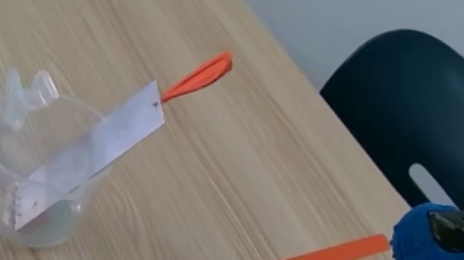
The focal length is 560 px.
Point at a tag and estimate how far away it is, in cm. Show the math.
Location: (136, 117)
Opposite edges: (14, 209), (161, 100)
Apparent span = sqrt((161 - 14)**2 + (209 - 100)**2) = 183 px
Actual span ~ 12.2 cm
Depth = focal length * actual span / apparent span = 560 * 12.2 / 183 = 37.3 cm
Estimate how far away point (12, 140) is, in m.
0.409
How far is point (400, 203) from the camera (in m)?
0.621
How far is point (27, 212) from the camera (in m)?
0.375
